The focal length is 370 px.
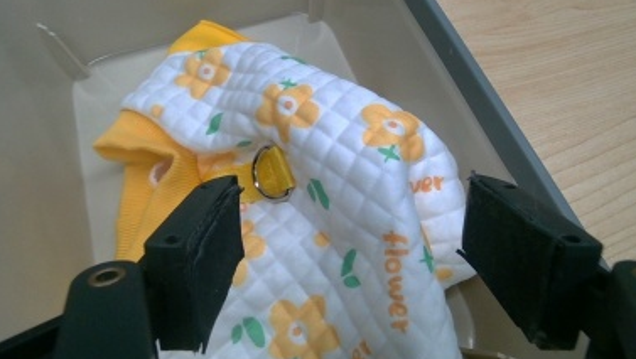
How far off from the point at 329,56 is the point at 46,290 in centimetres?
20.1

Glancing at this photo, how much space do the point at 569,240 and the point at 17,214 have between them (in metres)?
0.184

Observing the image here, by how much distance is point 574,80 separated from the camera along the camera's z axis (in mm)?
254

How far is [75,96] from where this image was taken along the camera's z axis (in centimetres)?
22.3

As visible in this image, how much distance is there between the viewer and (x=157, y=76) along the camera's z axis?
197 millimetres

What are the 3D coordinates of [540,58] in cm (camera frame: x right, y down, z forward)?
(15.9, -8.7, 26.0)

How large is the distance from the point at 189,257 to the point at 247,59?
5.42 inches

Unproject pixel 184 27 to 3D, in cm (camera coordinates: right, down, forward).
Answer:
(-8.7, -9.9, 23.8)

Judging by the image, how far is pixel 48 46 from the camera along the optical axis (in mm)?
201

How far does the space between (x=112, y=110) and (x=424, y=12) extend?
0.186 m

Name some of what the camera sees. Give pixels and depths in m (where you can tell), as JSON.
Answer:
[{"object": "metal ring", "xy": [272, 171]}, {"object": "quilted white garment", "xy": [328, 228], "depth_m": 0.146}]

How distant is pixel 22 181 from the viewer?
6.08 inches

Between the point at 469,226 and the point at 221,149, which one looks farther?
the point at 221,149

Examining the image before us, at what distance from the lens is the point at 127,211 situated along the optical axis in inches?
7.22

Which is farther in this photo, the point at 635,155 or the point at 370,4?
the point at 635,155

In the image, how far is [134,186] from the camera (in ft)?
0.621

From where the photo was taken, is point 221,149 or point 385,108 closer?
point 385,108

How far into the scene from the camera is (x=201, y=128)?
17.9 centimetres
